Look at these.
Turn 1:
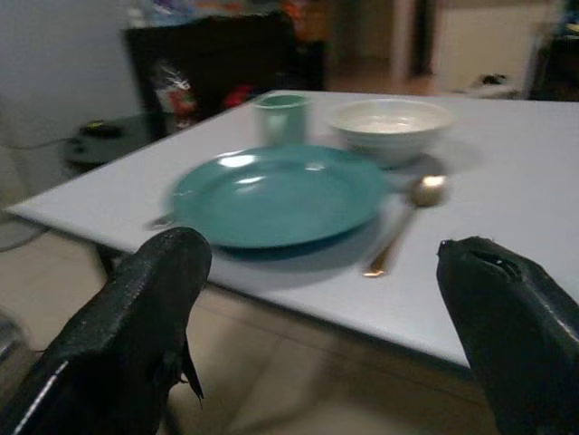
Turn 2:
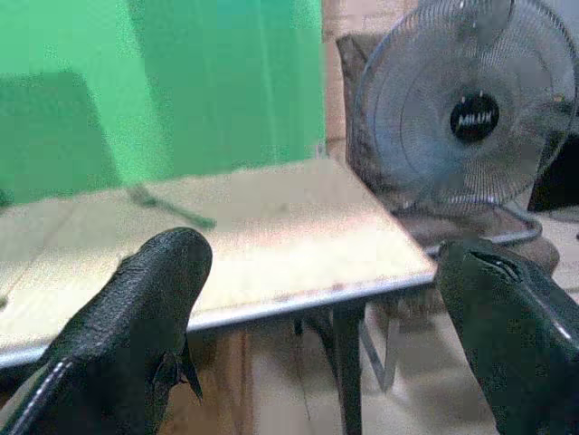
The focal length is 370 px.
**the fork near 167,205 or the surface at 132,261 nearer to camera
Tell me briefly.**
The surface at 132,261 is nearer.

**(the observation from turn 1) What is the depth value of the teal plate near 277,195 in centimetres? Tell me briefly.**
43.5 cm from the camera.

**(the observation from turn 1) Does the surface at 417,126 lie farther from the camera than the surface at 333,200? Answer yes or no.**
Yes.

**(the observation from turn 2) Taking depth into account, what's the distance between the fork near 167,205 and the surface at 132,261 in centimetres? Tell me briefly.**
approx 48.9 cm

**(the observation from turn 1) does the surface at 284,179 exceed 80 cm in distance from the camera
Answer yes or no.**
No.

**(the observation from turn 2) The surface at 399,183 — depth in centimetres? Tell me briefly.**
The camera is 81.1 cm from the surface at 399,183.

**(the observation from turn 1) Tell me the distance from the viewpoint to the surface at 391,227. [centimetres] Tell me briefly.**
Around 37.8 cm.

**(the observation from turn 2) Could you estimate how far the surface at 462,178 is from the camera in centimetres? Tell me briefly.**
Estimated at 79.1 cm.

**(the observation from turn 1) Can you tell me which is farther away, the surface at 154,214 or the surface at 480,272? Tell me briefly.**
The surface at 154,214, it's more distant.

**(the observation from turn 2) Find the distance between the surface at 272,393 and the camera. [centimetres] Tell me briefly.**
94.9 cm from the camera.

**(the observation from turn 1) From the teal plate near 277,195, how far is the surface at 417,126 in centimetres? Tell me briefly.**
~24.2 cm

